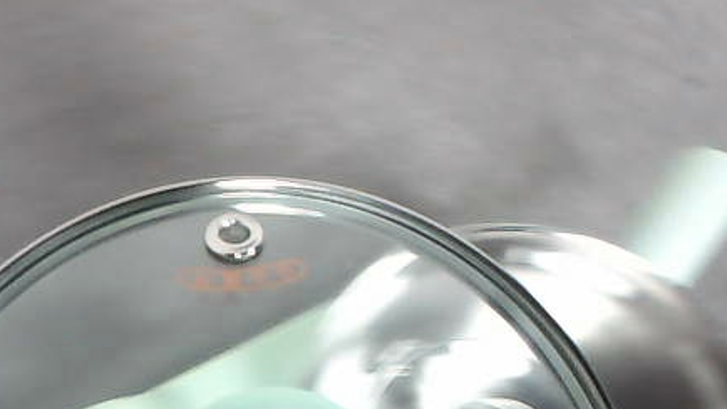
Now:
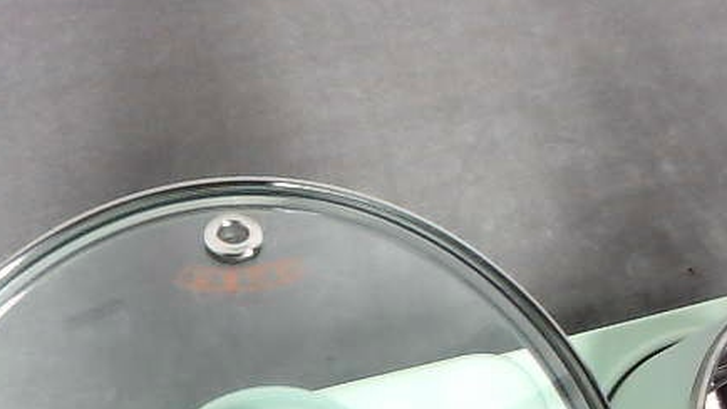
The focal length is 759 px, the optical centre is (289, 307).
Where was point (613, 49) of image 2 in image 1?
[287, 5]
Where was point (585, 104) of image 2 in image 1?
[264, 72]
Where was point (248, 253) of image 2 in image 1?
moved
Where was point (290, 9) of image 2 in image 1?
out of view
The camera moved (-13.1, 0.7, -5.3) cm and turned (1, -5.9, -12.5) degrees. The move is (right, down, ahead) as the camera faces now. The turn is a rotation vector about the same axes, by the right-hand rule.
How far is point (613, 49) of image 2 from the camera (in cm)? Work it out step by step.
In image 1: (287, 5)
Lens distortion: small
Corrected for the turn = (287, 5) rotated by (-1, 5.9, 12.5) degrees = (429, 33)
Shift in x = 429 - 613 = -184 px
Pixels from centre = 429 - 289 = 140 px
Depth = (focal length * move right - pixels from centre * move ahead) / shift = (759 * (-13.1) - 140 * (-5.3)) / (-184) = (-9942.9 - (-742)) / (-184) = -9200.9 / (-184) = 50.0 cm
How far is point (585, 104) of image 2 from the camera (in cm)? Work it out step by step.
In image 1: (264, 72)
Lens distortion: small
Corrected for the turn = (264, 72) rotated by (-1, 5.9, 12.5) degrees = (392, 94)
Shift in x = 392 - 585 = -193 px
Pixels from centre = 392 - 289 = 103 px
Depth = (focal length * move right - pixels from centre * move ahead) / shift = (759 * (-13.1) - 103 * (-5.3)) / (-193) = (-9942.9 - (-545.9)) / (-193) = -9397 / (-193) = 48.7 cm
